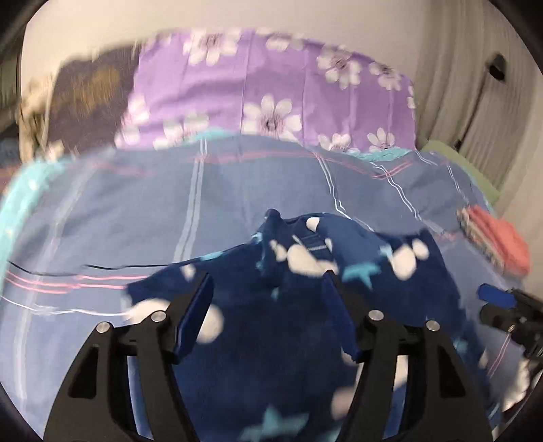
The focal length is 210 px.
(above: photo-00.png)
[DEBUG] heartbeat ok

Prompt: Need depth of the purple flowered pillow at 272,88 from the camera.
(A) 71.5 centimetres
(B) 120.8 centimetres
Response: A

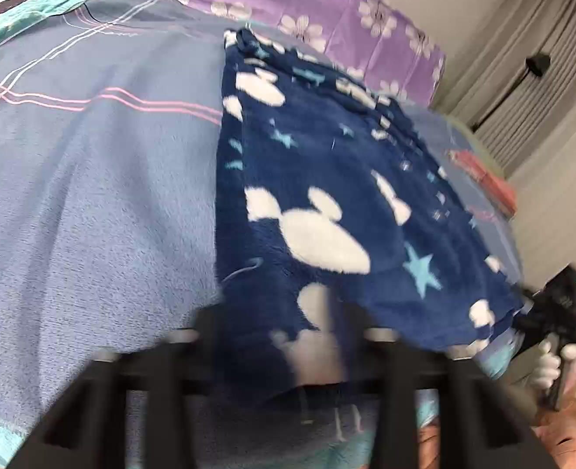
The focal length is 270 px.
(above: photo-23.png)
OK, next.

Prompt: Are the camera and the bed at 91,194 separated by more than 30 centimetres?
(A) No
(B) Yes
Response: A

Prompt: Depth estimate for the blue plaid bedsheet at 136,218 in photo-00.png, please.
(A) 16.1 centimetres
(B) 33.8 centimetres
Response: B

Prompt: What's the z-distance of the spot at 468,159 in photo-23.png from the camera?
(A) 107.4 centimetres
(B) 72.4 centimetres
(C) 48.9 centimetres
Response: B

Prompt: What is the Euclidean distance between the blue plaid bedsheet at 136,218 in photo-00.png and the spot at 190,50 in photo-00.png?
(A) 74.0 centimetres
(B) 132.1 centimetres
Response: A

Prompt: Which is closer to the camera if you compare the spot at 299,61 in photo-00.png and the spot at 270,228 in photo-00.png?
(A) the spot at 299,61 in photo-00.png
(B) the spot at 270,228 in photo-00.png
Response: B

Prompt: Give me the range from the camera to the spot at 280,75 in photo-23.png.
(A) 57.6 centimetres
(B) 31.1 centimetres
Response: B

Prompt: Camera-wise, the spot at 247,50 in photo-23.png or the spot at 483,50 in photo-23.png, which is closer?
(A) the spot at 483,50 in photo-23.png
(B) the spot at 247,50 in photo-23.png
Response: B

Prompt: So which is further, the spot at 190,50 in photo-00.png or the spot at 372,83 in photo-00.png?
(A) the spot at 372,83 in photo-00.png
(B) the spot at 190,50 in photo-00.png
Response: A

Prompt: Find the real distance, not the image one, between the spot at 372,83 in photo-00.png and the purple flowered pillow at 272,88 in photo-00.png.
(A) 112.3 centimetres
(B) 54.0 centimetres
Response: B

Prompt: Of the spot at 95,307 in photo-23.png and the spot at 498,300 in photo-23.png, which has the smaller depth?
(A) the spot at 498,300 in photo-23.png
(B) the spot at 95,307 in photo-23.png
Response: B

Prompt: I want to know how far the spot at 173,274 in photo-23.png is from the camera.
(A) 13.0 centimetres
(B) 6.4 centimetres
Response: A

